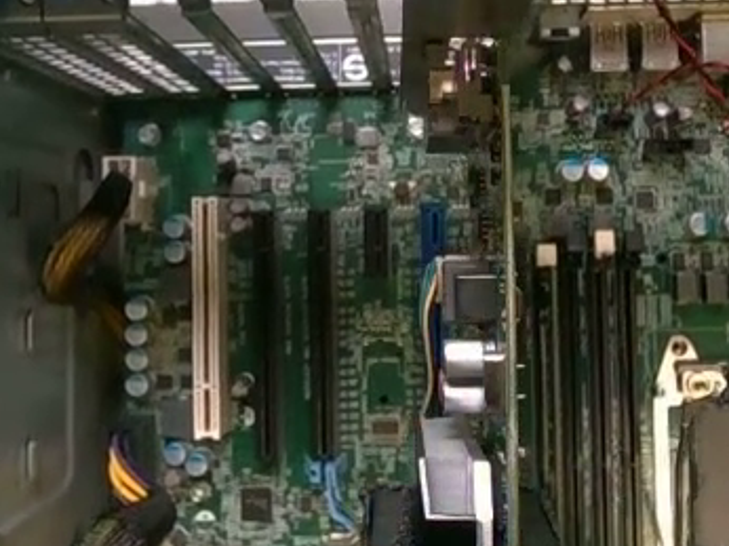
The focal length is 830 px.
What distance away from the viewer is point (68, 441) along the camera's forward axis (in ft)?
0.940

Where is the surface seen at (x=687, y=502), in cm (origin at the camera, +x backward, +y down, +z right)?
(-30.0, 8.2, 11.6)

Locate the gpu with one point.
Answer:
[508,298]

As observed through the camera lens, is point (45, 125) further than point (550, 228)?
No

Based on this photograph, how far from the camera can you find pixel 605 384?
0.983ft

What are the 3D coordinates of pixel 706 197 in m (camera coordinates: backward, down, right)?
(-0.298, -0.028, 0.125)

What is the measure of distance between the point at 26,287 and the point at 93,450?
0.074m

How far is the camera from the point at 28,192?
0.258 m

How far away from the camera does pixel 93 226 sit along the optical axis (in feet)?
0.812

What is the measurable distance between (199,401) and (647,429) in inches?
6.34

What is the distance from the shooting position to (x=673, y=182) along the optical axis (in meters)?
0.299

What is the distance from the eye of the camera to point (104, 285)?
303 mm

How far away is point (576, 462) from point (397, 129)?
137 mm

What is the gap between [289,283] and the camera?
0.310 metres

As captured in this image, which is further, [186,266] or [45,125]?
[186,266]

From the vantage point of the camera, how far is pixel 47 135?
271mm

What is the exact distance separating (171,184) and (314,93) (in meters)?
0.064

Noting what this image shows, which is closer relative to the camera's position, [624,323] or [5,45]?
[5,45]
